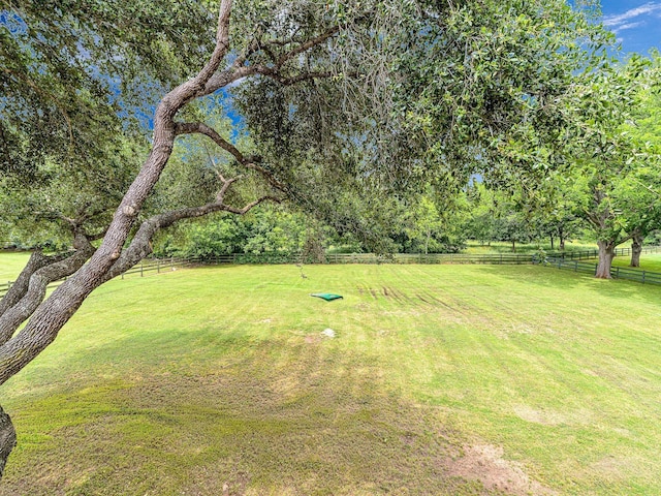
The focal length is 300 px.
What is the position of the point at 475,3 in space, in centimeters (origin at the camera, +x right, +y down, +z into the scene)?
(125, -210, 256)

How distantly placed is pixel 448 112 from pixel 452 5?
1073 mm

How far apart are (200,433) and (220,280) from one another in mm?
15066

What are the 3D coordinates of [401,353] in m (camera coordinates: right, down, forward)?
(1.88, 2.81, 7.90)

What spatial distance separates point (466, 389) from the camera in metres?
6.18

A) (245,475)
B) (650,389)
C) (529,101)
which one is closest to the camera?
(529,101)

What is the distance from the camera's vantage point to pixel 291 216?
6.07m

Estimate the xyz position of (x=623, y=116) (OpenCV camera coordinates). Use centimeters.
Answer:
(203, -91, 206)

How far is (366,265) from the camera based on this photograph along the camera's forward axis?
91.1 ft

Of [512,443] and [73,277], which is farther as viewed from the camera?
[512,443]

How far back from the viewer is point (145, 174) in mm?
3021

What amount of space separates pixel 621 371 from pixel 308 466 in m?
7.59

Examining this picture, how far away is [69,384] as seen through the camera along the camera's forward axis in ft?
20.1

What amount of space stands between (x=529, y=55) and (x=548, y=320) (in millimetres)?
11283

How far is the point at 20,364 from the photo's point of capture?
2.27m

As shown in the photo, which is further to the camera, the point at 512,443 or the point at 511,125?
the point at 512,443

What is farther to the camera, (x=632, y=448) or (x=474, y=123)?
(x=632, y=448)

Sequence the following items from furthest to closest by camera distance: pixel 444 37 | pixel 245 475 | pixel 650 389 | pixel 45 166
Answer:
1. pixel 650 389
2. pixel 45 166
3. pixel 245 475
4. pixel 444 37

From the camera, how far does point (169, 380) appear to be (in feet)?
20.9

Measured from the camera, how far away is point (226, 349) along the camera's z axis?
8086 mm

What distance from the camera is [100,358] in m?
7.39

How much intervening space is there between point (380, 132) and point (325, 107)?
5.72 ft

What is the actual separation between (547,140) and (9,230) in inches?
384
